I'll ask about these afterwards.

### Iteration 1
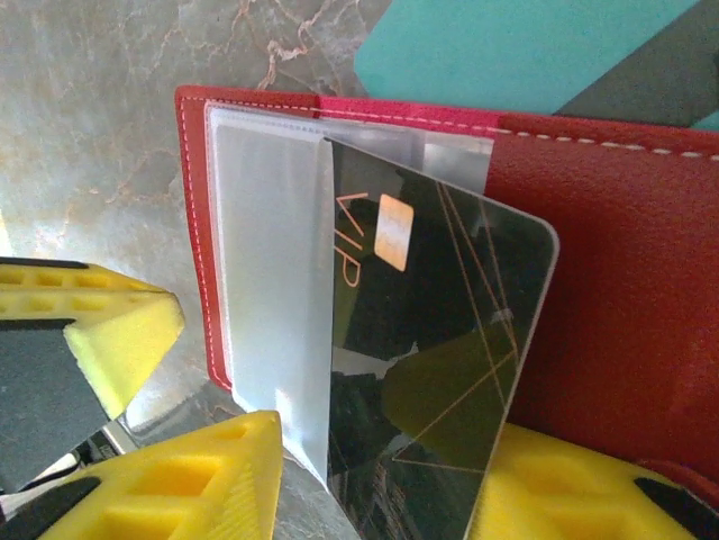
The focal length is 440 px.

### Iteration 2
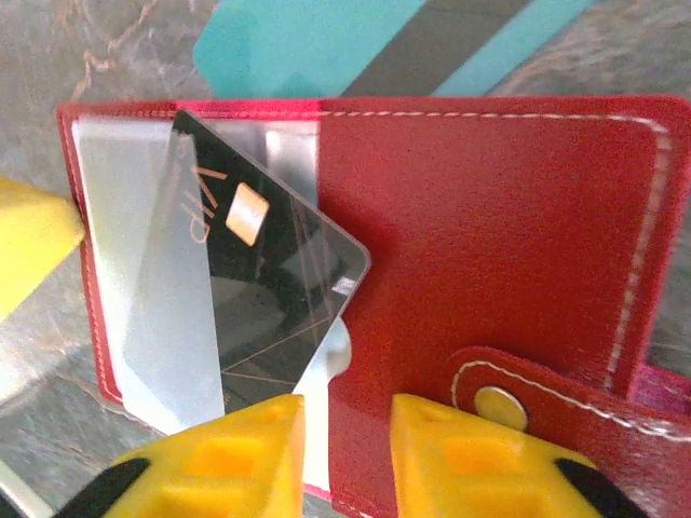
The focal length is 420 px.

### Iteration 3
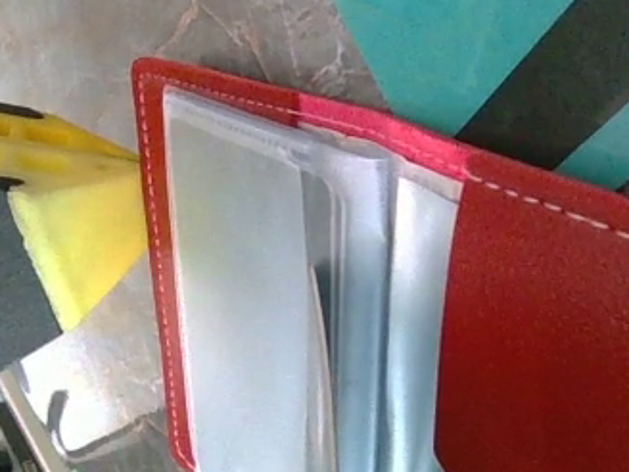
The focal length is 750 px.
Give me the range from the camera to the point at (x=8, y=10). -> Around 27.4 centimetres
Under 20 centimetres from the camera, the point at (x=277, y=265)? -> Yep
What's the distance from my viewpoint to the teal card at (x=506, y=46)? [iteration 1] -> Around 6.9 centimetres
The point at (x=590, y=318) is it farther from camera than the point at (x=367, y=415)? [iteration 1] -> Nope
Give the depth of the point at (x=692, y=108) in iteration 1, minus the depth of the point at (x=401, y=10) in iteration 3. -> -4.7 centimetres
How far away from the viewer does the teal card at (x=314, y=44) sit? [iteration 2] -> Around 8.3 centimetres
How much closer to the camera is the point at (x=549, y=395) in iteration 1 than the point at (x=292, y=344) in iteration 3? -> 5.1 centimetres
